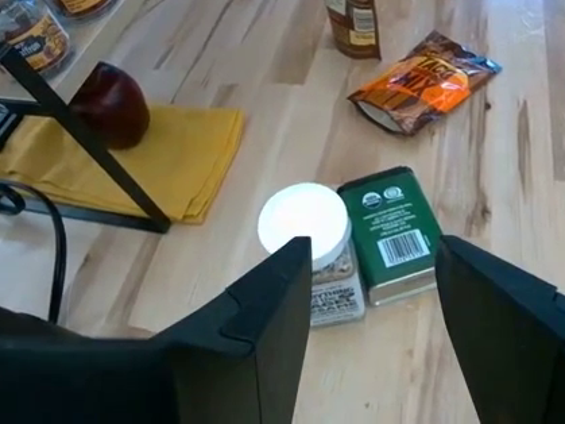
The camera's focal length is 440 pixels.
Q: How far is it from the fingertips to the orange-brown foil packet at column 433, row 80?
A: 30.6 centimeters.
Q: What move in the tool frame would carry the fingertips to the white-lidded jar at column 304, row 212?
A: It's 2.1 centimeters left, 3.2 centimeters down and 10.4 centimeters forward in the gripper's frame.
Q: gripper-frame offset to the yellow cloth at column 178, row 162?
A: The fingertips will meet the yellow cloth at column 178, row 162 after a gripper-frame move of 14.0 centimeters left, 5.7 centimeters down and 27.0 centimeters forward.
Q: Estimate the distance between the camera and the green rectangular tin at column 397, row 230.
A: It's 28.8 centimeters away.
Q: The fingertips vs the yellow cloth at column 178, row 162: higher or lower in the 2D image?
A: In the 2D image, the fingertips appear lower than the yellow cloth at column 178, row 162.
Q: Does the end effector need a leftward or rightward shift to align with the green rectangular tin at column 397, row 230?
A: Pretty sure it's right.
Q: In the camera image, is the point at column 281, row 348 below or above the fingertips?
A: The point at column 281, row 348 appears below the fingertips in the camera image.
